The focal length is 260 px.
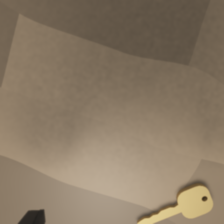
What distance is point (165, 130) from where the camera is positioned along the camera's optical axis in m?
0.16

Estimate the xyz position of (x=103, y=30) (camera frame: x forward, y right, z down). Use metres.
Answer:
(0.142, -0.005, -0.045)

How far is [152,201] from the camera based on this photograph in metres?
0.17

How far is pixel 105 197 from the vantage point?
0.17 metres

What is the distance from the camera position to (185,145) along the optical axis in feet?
0.52

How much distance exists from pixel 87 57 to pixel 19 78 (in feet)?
0.13

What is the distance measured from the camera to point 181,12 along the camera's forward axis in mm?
139

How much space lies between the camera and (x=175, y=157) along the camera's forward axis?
0.525 ft

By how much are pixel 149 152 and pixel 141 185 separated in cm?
2.3

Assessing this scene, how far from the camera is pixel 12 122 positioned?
15.5 centimetres

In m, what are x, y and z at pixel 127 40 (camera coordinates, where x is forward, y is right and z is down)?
(0.143, 0.009, -0.040)

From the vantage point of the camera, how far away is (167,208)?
0.543 ft

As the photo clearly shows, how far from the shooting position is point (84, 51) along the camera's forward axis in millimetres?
144

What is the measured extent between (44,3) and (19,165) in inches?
3.75

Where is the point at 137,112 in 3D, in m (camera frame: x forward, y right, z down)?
(0.153, 0.015, 0.000)

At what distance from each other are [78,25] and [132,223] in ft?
0.42
